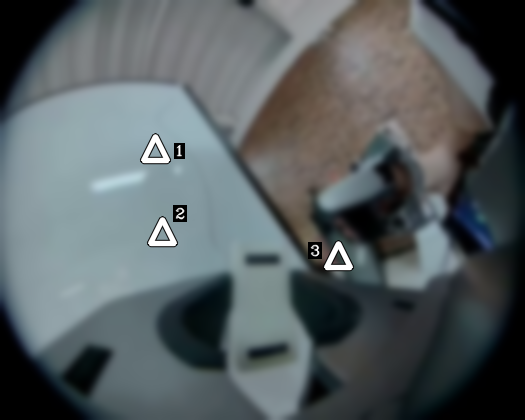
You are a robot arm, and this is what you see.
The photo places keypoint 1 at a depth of 0.146 m.
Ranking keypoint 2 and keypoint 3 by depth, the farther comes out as keypoint 3.
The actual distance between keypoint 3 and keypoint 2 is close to 1.451 m.
